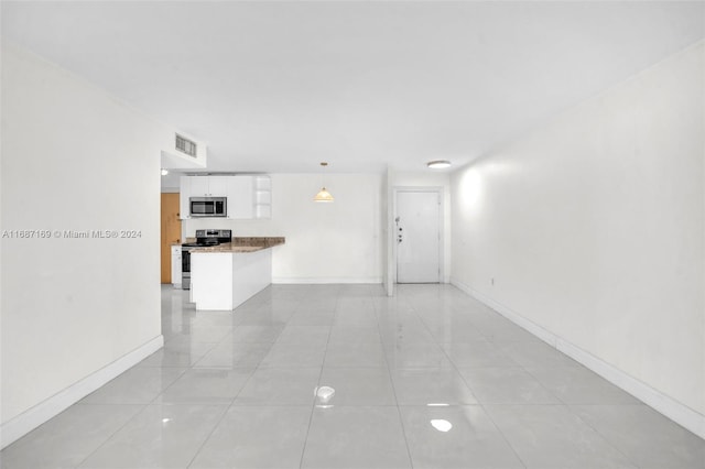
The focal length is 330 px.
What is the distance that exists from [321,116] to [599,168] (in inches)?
103

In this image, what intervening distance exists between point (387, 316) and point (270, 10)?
12.8 feet

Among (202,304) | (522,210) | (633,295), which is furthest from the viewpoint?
(202,304)

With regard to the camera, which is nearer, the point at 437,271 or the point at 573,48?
the point at 573,48

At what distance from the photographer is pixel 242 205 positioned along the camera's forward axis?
6.85m

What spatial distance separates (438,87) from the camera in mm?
2736

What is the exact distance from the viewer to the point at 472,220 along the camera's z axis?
6062 millimetres

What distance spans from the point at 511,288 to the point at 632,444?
105 inches

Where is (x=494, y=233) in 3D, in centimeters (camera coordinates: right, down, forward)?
(218, -1, 508)

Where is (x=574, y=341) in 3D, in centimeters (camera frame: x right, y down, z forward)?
(212, 103, 316)

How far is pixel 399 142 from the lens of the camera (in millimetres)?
4598

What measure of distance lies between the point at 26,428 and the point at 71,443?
37 cm

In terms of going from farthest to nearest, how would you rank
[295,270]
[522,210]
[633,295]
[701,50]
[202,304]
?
[295,270] → [202,304] → [522,210] → [633,295] → [701,50]

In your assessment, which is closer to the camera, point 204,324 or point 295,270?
point 204,324

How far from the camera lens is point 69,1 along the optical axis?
1.67 m

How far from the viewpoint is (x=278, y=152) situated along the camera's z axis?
207 inches

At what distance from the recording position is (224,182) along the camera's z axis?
685 cm

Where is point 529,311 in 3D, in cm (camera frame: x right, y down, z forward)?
(214, 93, 401)

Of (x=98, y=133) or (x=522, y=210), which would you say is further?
(x=522, y=210)

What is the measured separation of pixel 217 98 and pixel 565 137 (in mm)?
3360

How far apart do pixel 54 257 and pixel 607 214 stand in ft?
13.9

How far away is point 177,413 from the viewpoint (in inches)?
88.4

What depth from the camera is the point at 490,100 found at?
303cm
